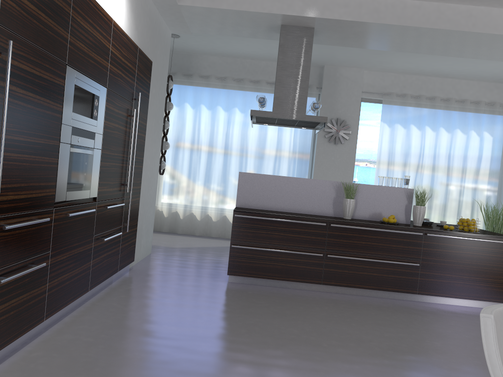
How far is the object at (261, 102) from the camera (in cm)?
567.9
